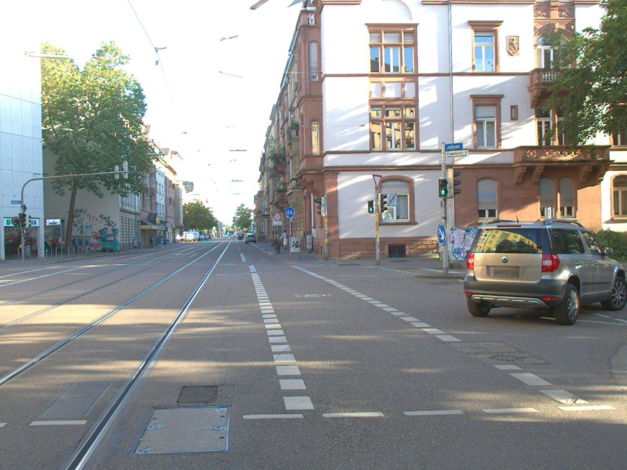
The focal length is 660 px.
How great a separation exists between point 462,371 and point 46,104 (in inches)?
2240

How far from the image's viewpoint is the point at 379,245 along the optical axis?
31.6 meters

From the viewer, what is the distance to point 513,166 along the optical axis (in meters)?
37.5

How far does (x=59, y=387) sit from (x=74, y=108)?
62.8 metres

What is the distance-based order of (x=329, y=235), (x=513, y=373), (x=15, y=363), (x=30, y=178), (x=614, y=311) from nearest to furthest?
(x=513, y=373), (x=15, y=363), (x=614, y=311), (x=329, y=235), (x=30, y=178)

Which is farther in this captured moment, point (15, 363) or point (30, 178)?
point (30, 178)

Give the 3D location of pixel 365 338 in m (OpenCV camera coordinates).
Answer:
(0.73, 1.40, 9.40)

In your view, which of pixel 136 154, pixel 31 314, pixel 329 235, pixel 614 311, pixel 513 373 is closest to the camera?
pixel 513 373

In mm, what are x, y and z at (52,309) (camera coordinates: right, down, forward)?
(-5752, 1571, 14450)

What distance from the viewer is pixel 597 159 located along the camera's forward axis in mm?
33421

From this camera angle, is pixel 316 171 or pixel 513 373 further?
pixel 316 171

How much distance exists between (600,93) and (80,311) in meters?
25.2

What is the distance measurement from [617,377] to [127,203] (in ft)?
242

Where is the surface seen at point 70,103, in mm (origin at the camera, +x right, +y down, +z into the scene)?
(-22159, -11385, 59691)

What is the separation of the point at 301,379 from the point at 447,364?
5.77 feet

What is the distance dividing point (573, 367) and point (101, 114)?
57.8 metres

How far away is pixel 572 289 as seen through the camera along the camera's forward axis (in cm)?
1093

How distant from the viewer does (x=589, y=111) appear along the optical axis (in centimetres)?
3105

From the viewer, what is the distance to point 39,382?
698 centimetres

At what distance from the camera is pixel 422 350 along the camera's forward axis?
8.55 meters

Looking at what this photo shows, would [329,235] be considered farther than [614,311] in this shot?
Yes

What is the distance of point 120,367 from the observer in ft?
25.1

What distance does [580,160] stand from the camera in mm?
36953
